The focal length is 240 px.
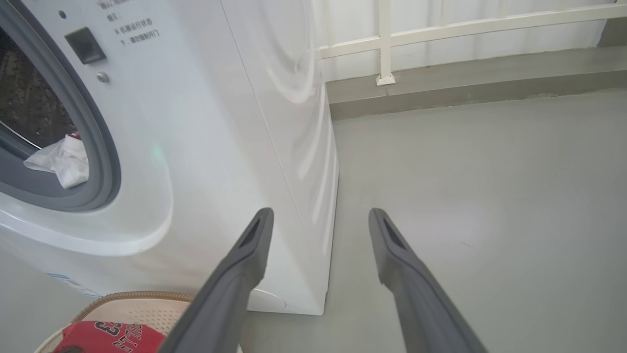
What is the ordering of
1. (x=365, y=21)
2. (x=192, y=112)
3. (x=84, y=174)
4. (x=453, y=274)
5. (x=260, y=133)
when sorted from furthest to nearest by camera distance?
(x=365, y=21) > (x=453, y=274) > (x=84, y=174) > (x=260, y=133) > (x=192, y=112)

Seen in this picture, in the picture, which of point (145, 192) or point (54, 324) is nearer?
point (145, 192)

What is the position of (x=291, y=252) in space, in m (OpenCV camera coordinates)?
(-0.026, 0.068, 0.295)

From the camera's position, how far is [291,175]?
0.985 ft

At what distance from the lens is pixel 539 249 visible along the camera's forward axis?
1.531 ft

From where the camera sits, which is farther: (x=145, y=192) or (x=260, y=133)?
(x=145, y=192)

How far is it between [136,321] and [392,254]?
22.90 inches

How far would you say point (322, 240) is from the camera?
45.5 centimetres

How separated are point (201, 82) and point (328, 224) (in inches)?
16.09

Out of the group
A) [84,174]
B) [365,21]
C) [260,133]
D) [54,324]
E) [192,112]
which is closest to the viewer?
[192,112]

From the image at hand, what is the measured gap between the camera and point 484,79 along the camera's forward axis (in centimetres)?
88.3

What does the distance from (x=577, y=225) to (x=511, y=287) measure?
0.226m

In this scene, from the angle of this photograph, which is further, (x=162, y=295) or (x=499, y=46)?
(x=499, y=46)

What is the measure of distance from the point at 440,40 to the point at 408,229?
925 mm

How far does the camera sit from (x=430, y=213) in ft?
1.937

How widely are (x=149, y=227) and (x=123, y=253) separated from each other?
0.085m

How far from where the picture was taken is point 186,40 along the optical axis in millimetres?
143

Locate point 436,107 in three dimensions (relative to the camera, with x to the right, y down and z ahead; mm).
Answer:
(492, -356, 945)

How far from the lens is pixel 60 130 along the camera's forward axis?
37.0 centimetres

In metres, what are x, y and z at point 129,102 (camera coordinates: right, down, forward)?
(-0.153, -0.079, 0.197)

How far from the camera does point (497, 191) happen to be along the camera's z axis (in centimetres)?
59.2

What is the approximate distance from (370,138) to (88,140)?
31.51 inches

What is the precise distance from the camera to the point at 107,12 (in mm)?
135
